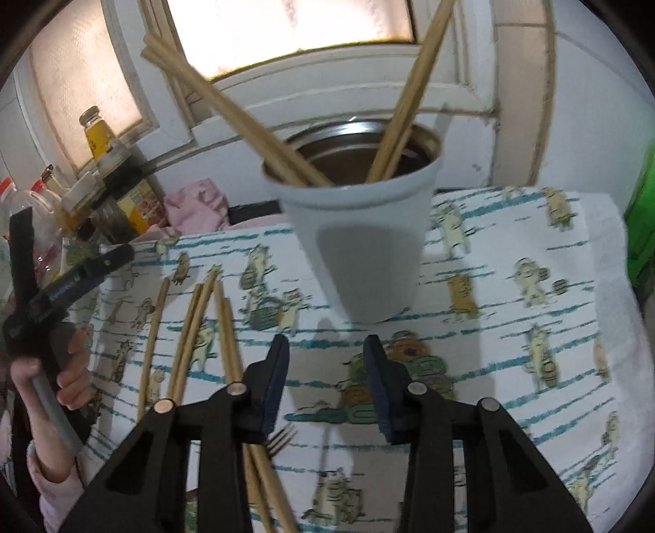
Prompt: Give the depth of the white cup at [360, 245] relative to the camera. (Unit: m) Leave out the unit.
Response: 0.111

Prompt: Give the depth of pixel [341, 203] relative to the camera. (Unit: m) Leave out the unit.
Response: 0.091

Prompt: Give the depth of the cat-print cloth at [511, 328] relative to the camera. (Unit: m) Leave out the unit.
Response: 0.146

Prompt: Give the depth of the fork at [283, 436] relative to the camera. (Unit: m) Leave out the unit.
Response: 0.138

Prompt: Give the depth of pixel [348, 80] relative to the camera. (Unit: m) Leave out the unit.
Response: 0.238

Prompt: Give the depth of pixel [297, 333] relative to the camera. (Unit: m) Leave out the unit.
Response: 0.186

